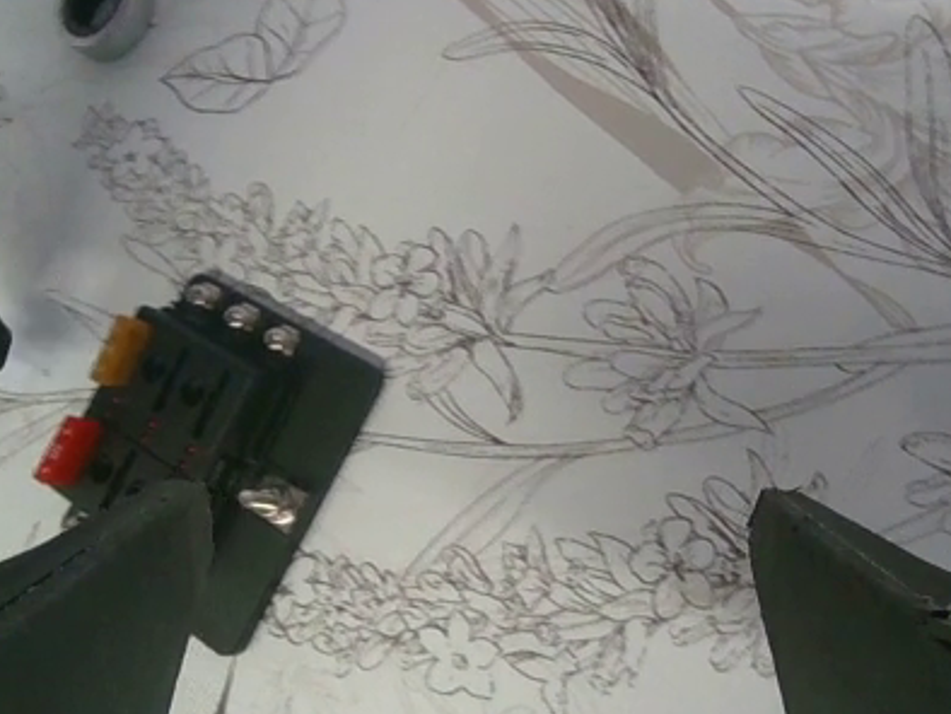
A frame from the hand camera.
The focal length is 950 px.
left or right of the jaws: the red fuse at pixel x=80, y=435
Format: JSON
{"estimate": "left"}
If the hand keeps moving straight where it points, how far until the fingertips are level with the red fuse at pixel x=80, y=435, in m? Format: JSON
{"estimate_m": 0.068}
